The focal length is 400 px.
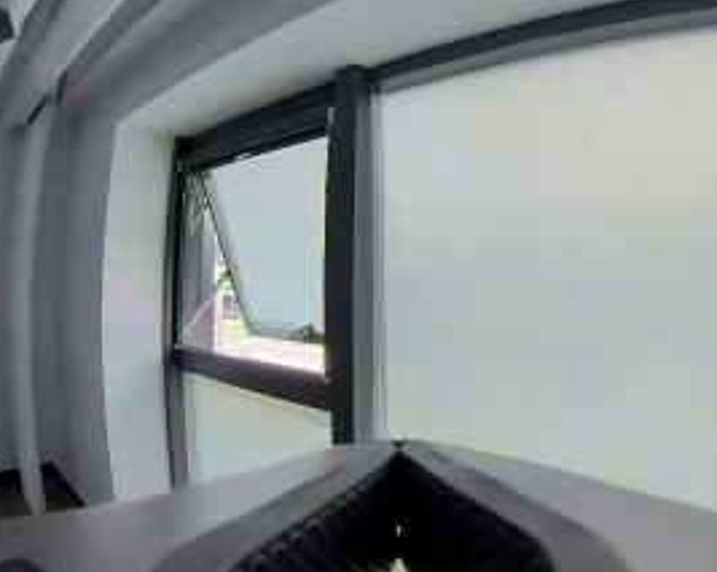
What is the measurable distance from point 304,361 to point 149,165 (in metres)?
0.942

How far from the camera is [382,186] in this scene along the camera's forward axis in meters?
1.024

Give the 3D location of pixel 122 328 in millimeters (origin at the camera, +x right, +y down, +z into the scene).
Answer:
(-853, 168, 1384)

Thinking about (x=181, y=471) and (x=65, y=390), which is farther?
(x=65, y=390)

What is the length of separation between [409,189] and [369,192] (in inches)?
4.06

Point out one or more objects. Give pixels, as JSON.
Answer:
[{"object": "windows", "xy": [712, 277]}]

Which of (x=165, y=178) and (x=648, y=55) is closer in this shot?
(x=648, y=55)

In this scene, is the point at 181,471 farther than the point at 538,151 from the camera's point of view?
Yes

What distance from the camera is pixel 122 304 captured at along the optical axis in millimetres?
1380

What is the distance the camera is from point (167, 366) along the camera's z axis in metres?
1.523

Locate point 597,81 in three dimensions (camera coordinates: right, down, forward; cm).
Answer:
(50.2, -42.4, 70.2)

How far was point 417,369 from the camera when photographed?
3.273 feet

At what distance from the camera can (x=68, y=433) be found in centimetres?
172.6

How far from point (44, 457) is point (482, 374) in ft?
7.344

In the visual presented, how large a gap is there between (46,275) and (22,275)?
16.3 cm

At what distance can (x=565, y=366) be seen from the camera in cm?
78.5

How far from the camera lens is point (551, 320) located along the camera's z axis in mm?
798

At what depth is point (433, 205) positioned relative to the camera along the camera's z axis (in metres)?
0.951
